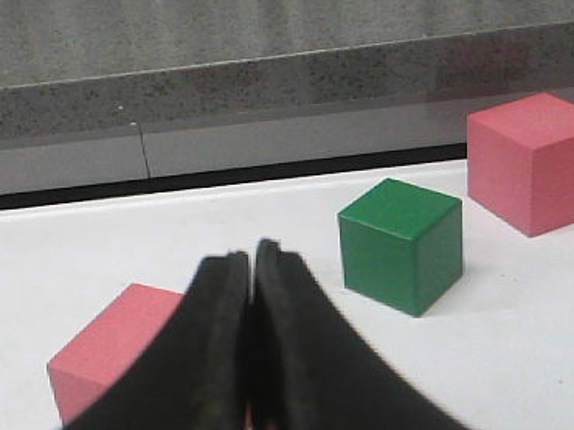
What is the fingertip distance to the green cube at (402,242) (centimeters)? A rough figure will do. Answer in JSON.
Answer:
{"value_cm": 28}
